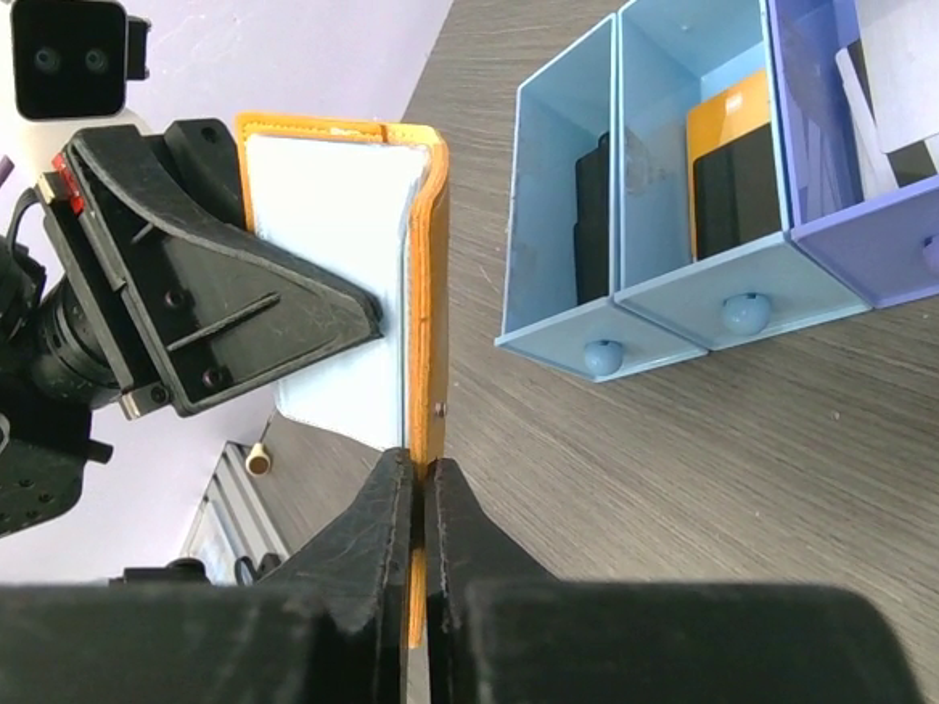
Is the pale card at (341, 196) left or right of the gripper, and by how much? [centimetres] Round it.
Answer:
left 2
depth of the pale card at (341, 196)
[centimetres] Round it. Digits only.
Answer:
19
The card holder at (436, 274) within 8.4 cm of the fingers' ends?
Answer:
yes
